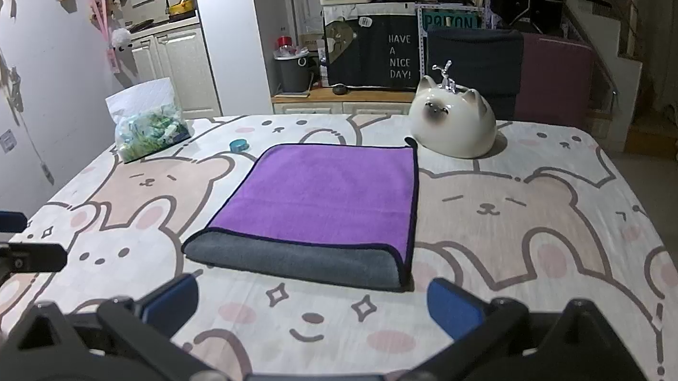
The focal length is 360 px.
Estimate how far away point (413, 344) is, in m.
0.326
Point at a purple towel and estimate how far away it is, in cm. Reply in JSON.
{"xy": [341, 201], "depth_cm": 52.7}
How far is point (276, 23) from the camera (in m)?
2.342
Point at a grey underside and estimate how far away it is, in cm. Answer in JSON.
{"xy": [370, 268], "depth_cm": 39.6}
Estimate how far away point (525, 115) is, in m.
1.749
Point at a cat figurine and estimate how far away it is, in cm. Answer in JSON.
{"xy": [453, 119], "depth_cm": 56.4}
